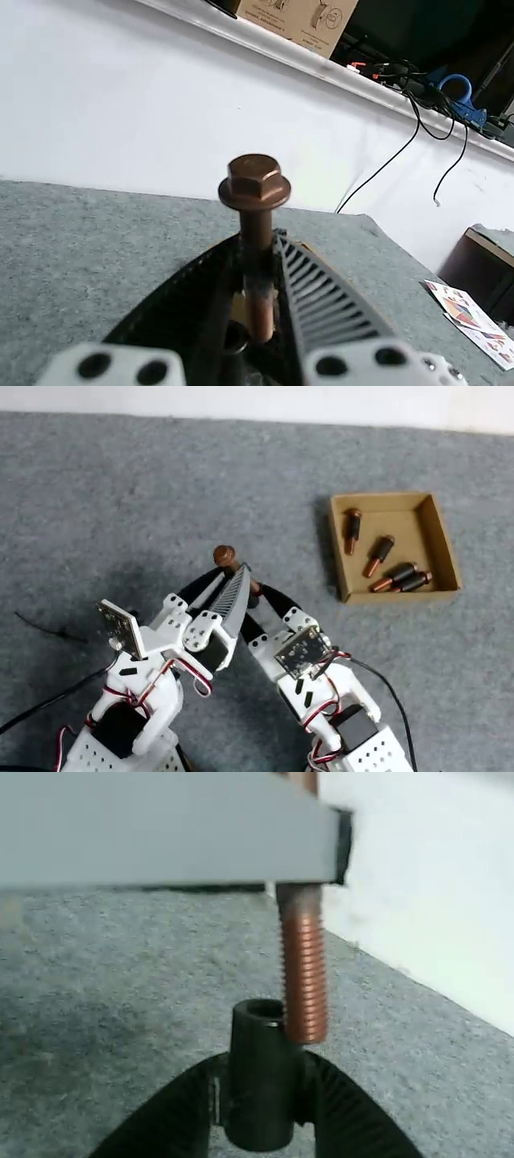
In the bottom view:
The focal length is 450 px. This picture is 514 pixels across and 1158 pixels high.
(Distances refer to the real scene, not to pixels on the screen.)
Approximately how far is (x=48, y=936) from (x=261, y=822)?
1.157 ft

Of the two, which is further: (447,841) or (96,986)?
(447,841)

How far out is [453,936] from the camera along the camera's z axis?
17.34 inches

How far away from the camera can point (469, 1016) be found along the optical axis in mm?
434

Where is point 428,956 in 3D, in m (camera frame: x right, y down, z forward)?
(0.178, -0.009, 0.461)

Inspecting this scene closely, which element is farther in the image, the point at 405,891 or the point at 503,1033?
the point at 405,891

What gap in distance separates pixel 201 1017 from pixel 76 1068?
3.71 inches

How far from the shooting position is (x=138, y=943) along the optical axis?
406mm

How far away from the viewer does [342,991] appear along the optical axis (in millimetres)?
419

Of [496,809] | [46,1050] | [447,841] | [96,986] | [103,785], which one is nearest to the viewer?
[103,785]

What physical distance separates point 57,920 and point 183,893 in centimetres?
14.6

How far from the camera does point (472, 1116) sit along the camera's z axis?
1.031 feet

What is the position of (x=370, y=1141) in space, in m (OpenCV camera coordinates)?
(0.023, 0.036, 0.090)

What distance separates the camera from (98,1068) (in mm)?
277

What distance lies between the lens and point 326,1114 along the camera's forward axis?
100 millimetres

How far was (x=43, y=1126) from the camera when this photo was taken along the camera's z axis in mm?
238

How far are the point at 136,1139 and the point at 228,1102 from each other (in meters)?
0.031

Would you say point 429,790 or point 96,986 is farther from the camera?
point 429,790

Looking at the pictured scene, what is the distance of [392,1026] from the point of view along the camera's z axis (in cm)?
38.8

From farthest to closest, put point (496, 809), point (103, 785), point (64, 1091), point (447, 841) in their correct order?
point (447, 841)
point (496, 809)
point (64, 1091)
point (103, 785)

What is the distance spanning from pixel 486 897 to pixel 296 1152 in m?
0.300

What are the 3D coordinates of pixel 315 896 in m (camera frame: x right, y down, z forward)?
(0.012, -0.015, 0.096)
